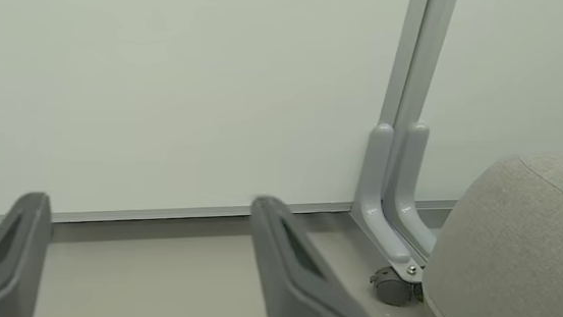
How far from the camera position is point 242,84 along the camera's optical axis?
803 mm

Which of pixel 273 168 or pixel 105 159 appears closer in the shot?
pixel 105 159

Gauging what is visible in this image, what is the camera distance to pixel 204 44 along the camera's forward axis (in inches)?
29.58

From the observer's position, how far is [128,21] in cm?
69.5

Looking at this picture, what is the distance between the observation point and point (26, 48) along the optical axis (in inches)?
25.87

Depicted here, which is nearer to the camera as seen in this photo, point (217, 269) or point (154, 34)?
point (154, 34)

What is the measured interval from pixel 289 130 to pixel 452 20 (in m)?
0.293

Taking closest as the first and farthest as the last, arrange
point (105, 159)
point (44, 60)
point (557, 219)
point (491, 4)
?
point (557, 219) < point (44, 60) < point (105, 159) < point (491, 4)

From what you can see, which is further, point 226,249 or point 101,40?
point 226,249

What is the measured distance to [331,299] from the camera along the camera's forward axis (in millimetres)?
83

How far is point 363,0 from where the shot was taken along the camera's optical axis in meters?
0.811

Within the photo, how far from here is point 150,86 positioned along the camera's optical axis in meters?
0.750

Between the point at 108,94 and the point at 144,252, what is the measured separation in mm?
297

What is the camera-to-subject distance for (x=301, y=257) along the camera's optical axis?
9.4 cm

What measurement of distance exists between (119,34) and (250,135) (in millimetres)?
273

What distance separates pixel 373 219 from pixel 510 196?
34.2 centimetres

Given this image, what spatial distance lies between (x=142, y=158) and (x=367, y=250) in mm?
441

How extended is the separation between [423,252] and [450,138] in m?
0.210

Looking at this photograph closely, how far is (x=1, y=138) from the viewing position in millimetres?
698

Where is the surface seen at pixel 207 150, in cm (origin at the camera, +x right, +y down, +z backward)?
(-12.1, -1.4, -83.3)

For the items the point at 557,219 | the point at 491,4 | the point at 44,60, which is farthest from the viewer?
the point at 491,4

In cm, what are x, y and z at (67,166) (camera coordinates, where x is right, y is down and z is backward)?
(-34.0, 1.1, -75.9)

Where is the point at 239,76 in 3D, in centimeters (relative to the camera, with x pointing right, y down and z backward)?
(-6.4, -12.6, -79.4)
